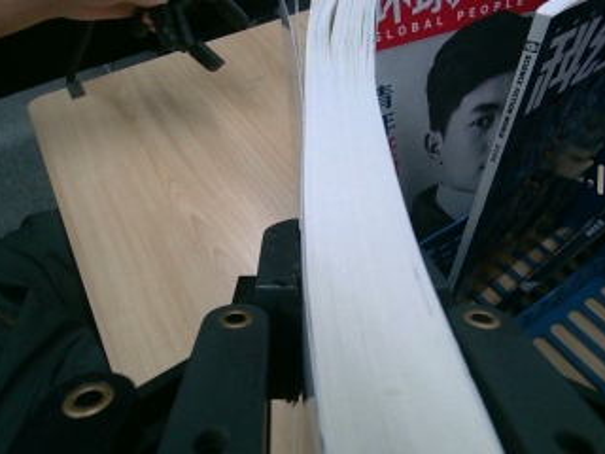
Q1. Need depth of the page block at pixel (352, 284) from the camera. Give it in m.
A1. 0.074 m or so.

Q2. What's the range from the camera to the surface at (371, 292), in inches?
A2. Roughly 2.9 in.

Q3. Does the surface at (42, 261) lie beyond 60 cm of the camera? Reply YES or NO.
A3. NO.

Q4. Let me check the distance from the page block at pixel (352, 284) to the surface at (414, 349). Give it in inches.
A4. Roughly 0.6 in in a straight line.

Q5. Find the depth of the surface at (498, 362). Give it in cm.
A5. About 6.3 cm.

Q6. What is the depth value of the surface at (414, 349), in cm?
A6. Approximately 6.6 cm.

